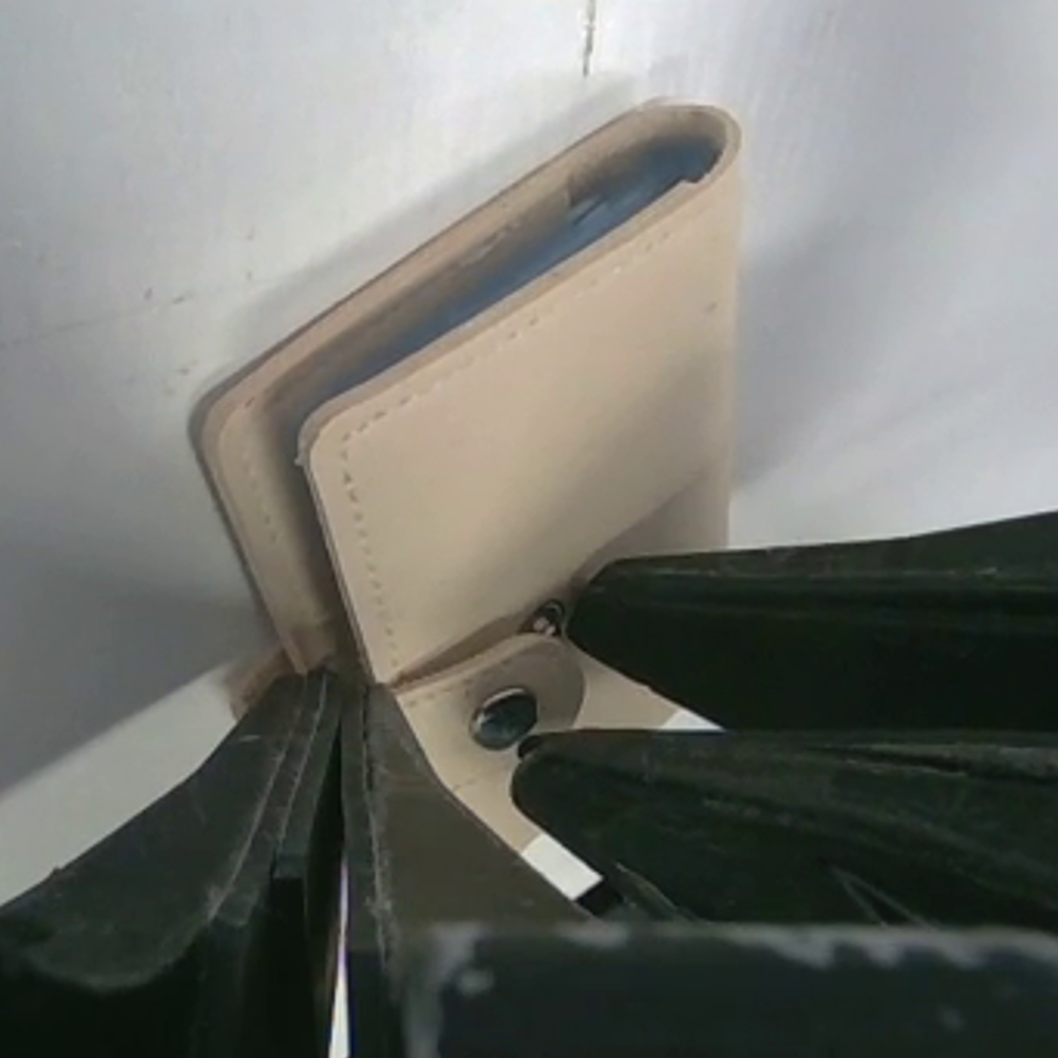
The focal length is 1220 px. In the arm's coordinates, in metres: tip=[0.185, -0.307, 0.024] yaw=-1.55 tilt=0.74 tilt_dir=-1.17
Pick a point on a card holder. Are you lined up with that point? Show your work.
Card holder: pixel (504, 423)
Spot straight below the gripper: (292, 653)
Gap right in the picture ≈ 0.024 m
Gap up in the picture ≈ 0.030 m
Picture right, in the arm's axes = (cos(yaw), sin(yaw)) = (cos(-1.55), sin(-1.55)) = (0.021, -1.000)
Picture up, in the arm's axes = (-sin(yaw), cos(yaw)) = (1.000, 0.021)
Move = gap right × picture right + gap up × picture up = 0.024 × (0.021, -1.000) + 0.030 × (1.000, 0.021) = (0.031, -0.023) m
Goal = tip + move = (0.185, -0.307) + (0.031, -0.023) = (0.216, -0.330) m
Length of the move = √(0.031² + (-0.023)²) = 0.039 m
Lined up (within 0.02 m)? 0.039 ≥ 0.02, so no
